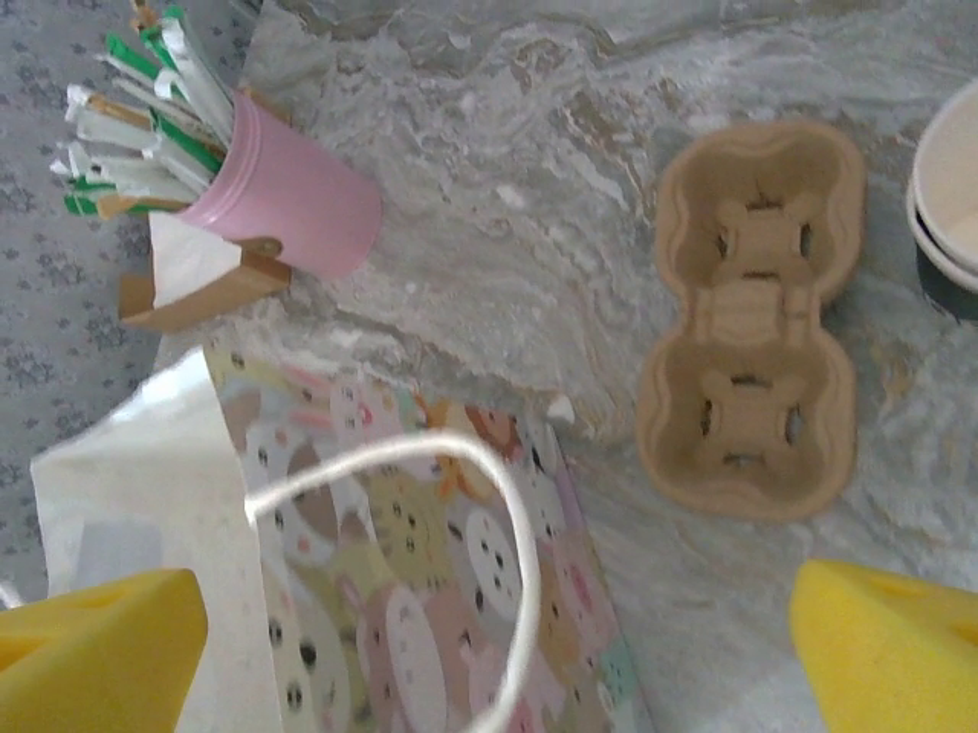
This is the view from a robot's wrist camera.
(1) fingertips—the brown pulp carrier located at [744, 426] distance in cm? Number only.
Solution: 28.8
